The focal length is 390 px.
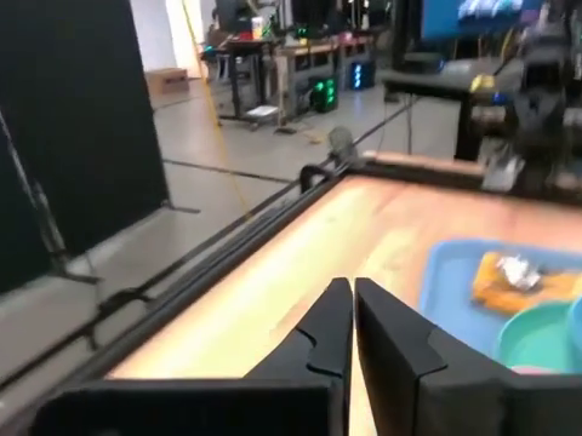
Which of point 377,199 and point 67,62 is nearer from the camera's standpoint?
point 377,199

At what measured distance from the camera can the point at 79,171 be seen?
7.171ft

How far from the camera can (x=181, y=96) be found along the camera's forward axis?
217.15 inches

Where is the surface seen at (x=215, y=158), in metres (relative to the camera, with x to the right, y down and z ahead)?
(-0.711, -0.567, 3.762)

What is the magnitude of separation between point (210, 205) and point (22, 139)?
4.023ft

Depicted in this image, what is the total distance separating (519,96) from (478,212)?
0.696 feet

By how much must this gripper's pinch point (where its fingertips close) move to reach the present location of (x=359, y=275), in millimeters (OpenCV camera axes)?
(77, 57, 417)

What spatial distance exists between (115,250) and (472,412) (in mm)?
2547

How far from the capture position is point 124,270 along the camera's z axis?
214.4 cm

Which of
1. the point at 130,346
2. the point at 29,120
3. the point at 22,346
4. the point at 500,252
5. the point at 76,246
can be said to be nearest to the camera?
the point at 130,346

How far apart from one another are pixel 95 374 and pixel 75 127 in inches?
82.61

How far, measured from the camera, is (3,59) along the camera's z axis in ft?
5.853

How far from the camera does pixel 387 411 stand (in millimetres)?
75

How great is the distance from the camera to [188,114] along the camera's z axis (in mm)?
5195

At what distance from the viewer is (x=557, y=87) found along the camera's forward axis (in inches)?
20.78

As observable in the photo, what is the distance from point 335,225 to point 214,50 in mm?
4724

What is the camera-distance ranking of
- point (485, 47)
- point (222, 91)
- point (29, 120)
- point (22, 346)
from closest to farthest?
point (485, 47) → point (22, 346) → point (29, 120) → point (222, 91)

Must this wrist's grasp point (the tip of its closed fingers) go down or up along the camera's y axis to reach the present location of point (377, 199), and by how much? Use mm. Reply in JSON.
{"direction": "up", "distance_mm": 56}

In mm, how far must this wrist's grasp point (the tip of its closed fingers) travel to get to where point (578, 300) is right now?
323

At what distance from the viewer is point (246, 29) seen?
4.731 m

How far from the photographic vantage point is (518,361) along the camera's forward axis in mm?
360

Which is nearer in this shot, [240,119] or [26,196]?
[26,196]

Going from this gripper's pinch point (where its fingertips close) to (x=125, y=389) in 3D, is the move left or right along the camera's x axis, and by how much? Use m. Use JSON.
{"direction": "left", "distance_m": 0.031}

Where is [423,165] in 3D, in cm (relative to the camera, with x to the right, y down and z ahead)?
(29.8, -11.8, 86.7)

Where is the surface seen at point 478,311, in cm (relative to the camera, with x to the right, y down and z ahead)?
(22.0, 11.0, 44.7)

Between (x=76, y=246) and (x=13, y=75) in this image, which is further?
(x=76, y=246)

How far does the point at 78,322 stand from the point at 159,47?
14.326ft
